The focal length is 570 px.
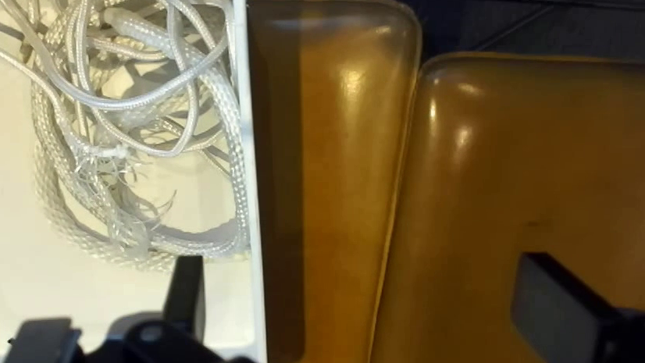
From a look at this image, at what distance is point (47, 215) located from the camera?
0.440 m

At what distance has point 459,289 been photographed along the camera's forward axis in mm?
493

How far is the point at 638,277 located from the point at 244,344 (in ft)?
1.085

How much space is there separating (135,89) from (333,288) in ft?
0.760

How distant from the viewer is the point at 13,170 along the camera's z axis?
1.400ft

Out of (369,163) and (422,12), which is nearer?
(369,163)

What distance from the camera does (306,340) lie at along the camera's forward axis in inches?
20.31

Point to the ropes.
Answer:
(144, 30)

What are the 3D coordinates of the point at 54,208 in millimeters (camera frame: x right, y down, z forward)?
(-212, 21, 433)

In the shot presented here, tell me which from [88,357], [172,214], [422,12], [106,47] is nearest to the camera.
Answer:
[88,357]

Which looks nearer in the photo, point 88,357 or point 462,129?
point 88,357

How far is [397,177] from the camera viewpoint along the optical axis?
1.493 ft

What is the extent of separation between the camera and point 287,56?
41.5cm

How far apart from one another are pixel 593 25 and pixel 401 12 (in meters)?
0.850

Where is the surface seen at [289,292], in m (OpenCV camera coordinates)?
(-0.029, 0.097, 0.495)

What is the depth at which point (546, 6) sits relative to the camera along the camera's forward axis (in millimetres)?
1110

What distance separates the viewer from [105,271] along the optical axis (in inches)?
18.43

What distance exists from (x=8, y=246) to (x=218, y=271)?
18.1 cm
